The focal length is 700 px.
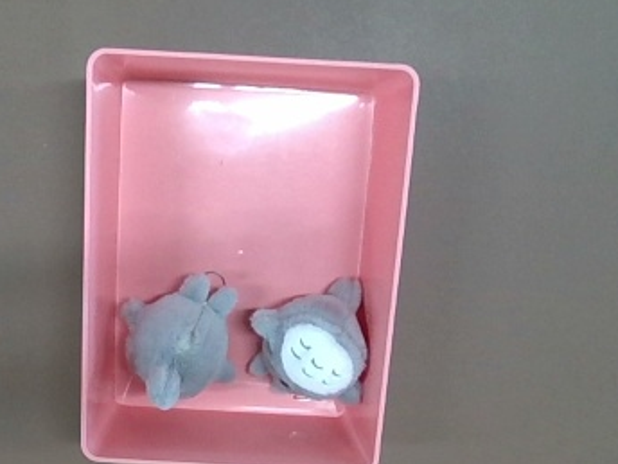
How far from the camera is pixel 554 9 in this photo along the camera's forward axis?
0.624 m

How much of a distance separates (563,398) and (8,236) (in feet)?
1.748

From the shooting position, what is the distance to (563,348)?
26.20 inches

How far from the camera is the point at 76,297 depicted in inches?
23.98

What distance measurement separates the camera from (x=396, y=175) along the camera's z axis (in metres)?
0.551

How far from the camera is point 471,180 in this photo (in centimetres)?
63.6

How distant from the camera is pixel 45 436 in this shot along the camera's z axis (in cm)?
62.2

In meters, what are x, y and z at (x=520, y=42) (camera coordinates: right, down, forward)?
(0.174, -0.157, 0.624)

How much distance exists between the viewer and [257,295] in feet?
2.061

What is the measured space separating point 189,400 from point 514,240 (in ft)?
1.077

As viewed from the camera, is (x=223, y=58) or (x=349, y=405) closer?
(x=223, y=58)

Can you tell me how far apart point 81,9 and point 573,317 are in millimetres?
512

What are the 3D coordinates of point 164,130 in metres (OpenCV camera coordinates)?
(-0.126, -0.087, 0.600)

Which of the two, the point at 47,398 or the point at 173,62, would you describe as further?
the point at 47,398

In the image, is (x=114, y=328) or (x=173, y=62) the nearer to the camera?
(x=173, y=62)

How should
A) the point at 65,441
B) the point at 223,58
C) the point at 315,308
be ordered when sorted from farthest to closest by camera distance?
the point at 65,441, the point at 315,308, the point at 223,58

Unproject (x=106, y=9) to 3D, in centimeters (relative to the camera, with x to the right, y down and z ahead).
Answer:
(-17.0, -18.6, 58.1)

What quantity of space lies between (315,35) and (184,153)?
0.148m

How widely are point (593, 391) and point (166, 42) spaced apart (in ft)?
1.643

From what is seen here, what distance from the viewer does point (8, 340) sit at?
0.607m

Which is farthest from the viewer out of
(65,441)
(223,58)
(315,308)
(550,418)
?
(550,418)

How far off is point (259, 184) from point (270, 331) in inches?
5.12

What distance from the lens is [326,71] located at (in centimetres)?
53.5
